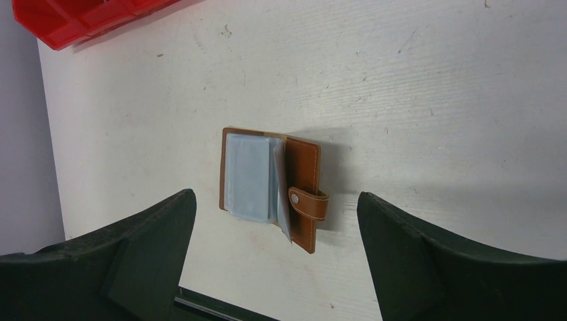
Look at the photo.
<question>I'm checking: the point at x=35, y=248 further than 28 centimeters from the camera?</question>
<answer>Yes</answer>
